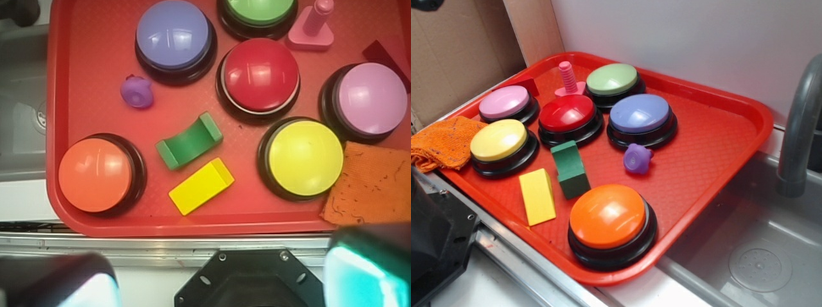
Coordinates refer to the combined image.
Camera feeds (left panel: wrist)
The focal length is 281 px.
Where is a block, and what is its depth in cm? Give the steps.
Pixel: (200, 185)
Endpoints: (175, 203), (227, 169)
Size in pixels = √((227 − 175)² + (203 − 169)²) = 62 px
Real size ≈ 6.4 cm
Depth = focal length × real size / size in pixels = 281 × 6.4 / 62 = 29.0 cm
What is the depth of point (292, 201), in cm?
29.1
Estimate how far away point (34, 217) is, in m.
0.283
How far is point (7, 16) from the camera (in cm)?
27.5
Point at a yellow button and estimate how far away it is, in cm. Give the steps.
Pixel: (306, 158)
Endpoints: (306, 120), (306, 195)
Size in pixels = 195 − 120 = 75 px
Real size ≈ 7.0 cm
Depth = focal length × real size / size in pixels = 281 × 7.0 / 75 = 26.2 cm
